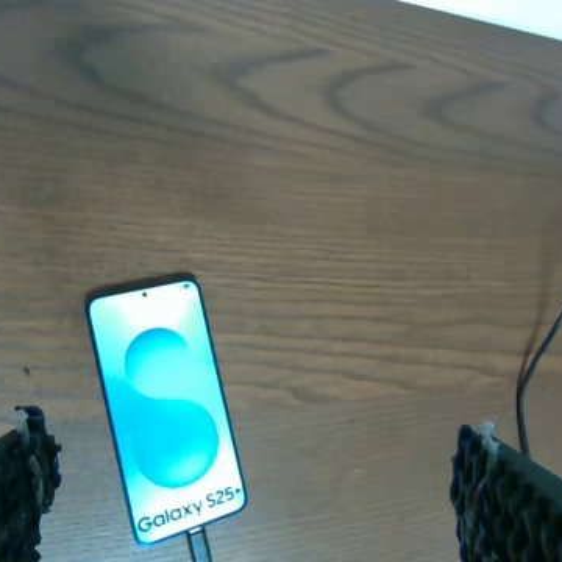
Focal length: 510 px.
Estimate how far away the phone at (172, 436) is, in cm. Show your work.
True size ≈ 16.0 cm
Opposite edges: (137, 281), (193, 526)
Size in pixels = √((193 - 137)² + (526 - 281)²) = 251 px
Distance = focal length × true size / size in pixels = 510 × 16.0 / 251 = 32.5 cm
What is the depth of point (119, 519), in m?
0.311
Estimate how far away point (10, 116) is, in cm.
32.3
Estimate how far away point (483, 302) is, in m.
0.446
